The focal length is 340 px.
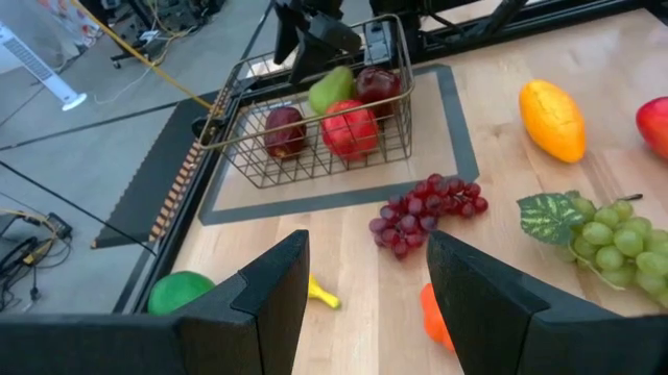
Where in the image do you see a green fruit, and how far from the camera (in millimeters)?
(329,89), 528 millimeters

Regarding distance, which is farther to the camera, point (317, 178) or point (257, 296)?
point (317, 178)

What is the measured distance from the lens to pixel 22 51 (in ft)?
10.949

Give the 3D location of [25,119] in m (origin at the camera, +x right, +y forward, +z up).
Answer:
(-3.694, 3.972, 0.851)

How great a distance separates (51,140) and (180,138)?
185.7 centimetres

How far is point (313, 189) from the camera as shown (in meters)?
0.491

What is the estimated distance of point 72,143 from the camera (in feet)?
10.207

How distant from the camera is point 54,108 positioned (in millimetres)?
3901

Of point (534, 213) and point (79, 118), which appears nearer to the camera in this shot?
point (534, 213)

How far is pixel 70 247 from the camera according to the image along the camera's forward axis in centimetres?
206.4

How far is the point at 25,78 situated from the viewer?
4.705 meters

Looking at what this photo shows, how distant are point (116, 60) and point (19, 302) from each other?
3586 millimetres

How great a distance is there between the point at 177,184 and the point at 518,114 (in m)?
2.059

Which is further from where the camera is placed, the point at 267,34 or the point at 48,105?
the point at 48,105

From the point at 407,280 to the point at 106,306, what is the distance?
6.017 ft

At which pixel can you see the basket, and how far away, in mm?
(312, 156), 537 mm

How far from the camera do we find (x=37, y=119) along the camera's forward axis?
3849mm

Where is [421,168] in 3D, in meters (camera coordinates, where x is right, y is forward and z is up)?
(0.113, 0.451, 0.030)

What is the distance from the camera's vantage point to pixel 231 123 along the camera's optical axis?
66.8 centimetres
